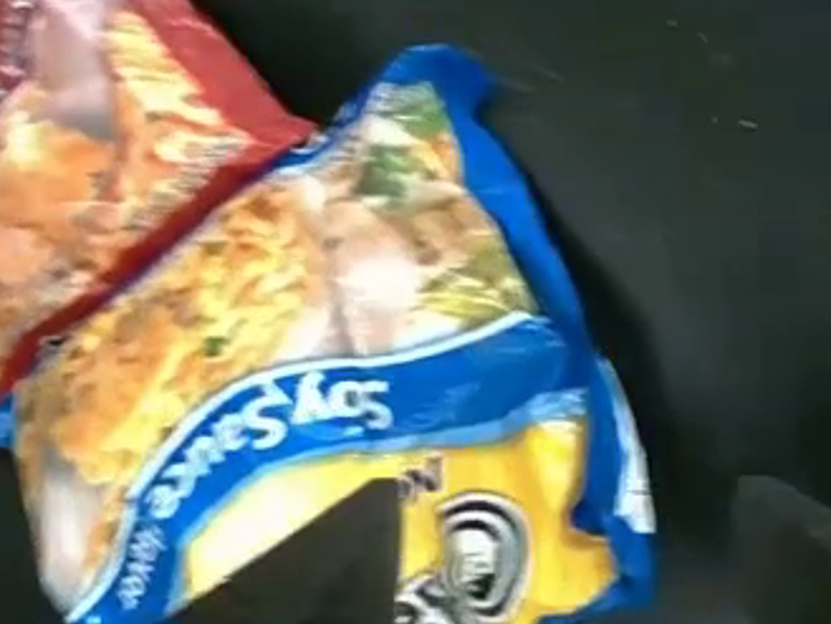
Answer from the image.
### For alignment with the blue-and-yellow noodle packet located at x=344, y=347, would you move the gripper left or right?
left

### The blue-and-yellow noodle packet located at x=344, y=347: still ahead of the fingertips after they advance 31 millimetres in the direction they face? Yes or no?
yes

